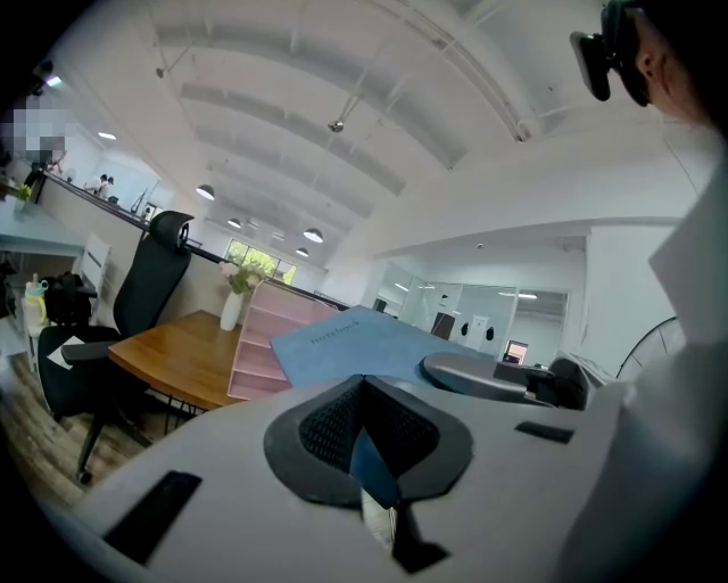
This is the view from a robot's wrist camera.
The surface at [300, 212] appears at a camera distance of 4.78 m.
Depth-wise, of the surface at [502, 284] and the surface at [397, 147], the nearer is the surface at [397, 147].
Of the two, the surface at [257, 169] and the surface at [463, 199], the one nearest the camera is the surface at [463, 199].
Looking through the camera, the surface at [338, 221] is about 4.89 m away.
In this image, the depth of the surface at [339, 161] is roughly 2.90 m.
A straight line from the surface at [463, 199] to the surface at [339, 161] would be 2.49 m long.
